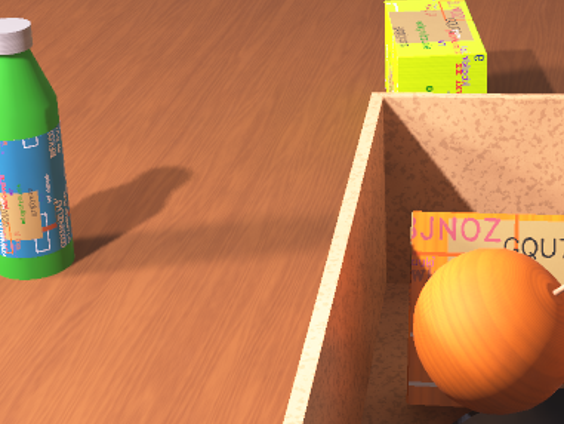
how far away is pixel (x=406, y=37) from the bottle at pixel (x=21, y=156)

roughly 0.320 m

Report the depth value at pixel (x=25, y=101).

0.840 m.

Looking at this photo, what's the depth of pixel (x=364, y=42)?

About 1.264 m from the camera.

